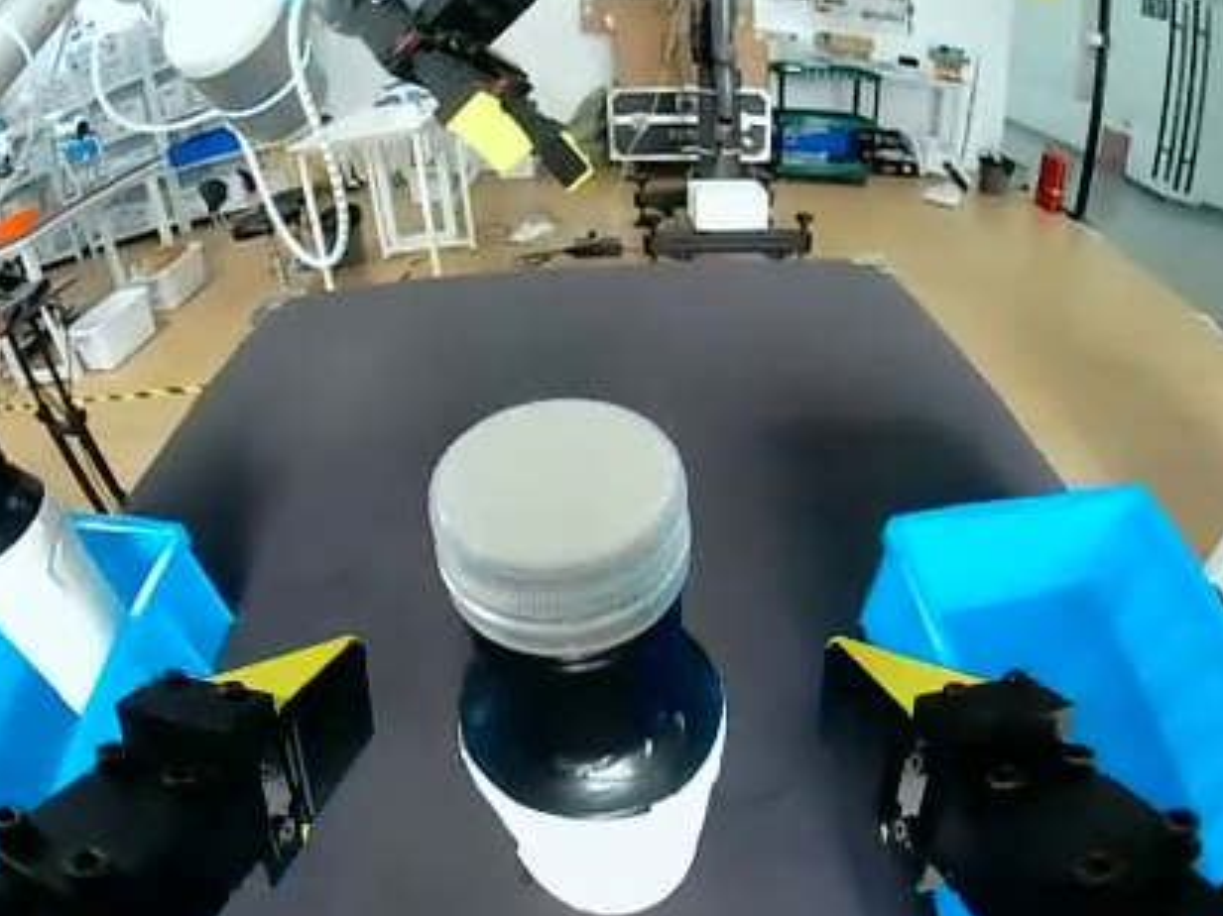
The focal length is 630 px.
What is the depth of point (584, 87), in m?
3.667
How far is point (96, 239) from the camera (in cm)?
326.4
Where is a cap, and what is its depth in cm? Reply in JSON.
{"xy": [554, 501], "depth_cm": 8.9}
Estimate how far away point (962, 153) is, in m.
3.755
